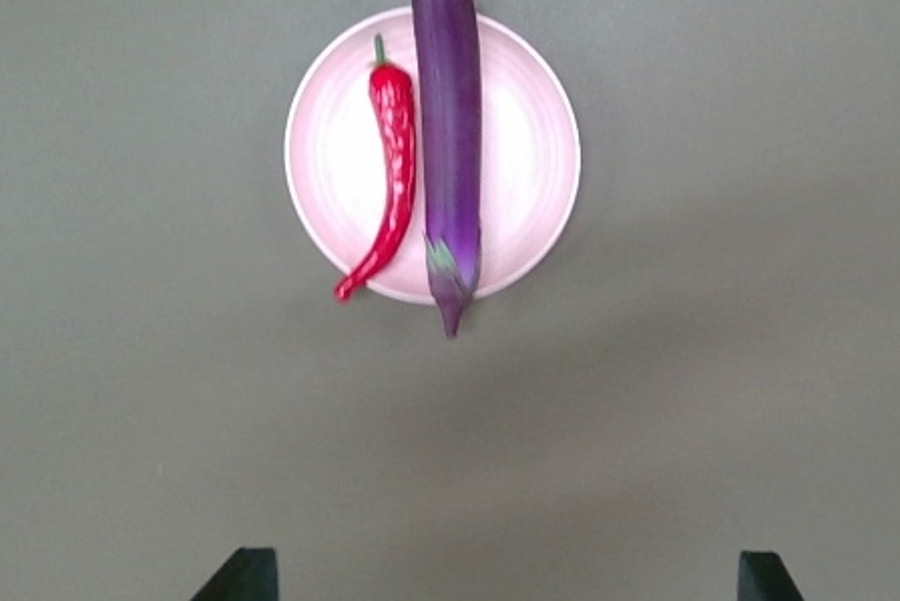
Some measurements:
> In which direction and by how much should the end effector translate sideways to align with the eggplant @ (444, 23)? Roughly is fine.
0.06 metres left.
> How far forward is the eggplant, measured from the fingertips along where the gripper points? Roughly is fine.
0.33 metres.
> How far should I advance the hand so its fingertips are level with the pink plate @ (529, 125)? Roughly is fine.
0.39 metres.
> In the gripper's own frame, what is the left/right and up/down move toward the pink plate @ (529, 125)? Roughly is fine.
0.01 metres left, 0.13 metres up.
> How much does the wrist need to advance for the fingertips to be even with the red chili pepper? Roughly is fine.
0.36 metres.
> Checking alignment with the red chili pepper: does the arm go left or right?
Left.
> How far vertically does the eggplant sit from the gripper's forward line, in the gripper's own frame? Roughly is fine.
0.19 metres up.
